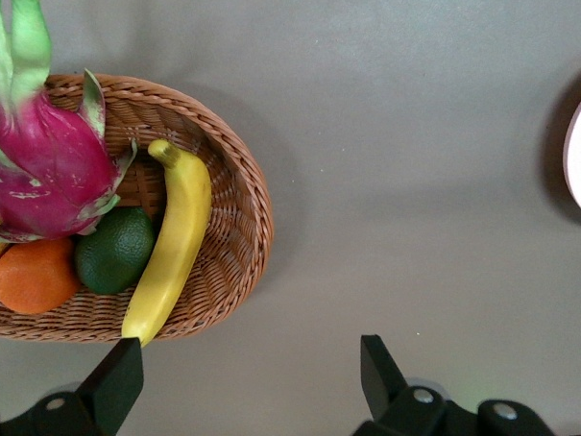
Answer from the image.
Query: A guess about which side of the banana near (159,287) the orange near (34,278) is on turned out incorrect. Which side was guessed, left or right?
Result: Right.
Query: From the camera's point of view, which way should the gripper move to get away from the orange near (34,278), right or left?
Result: Right.
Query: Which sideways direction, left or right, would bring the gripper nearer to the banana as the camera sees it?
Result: Left.
